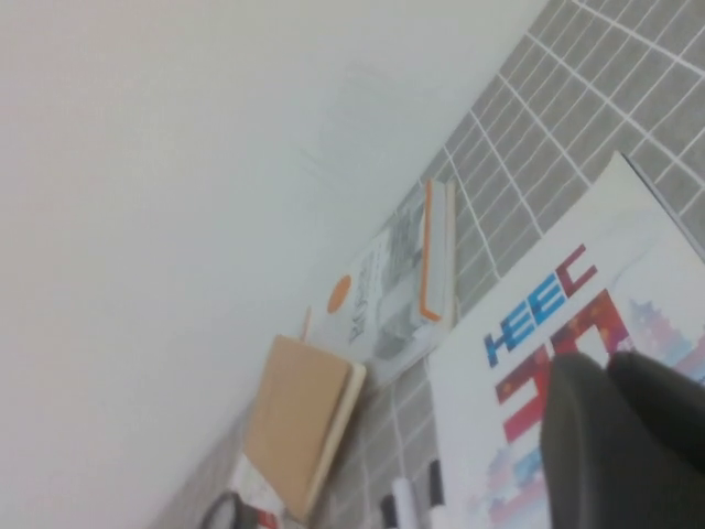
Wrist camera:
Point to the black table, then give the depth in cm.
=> Can't see any black table
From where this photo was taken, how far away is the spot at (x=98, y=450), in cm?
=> 101.9 centimetres
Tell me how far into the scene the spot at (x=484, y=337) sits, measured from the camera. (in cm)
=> 48.6 centimetres
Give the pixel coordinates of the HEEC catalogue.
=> (x=552, y=320)
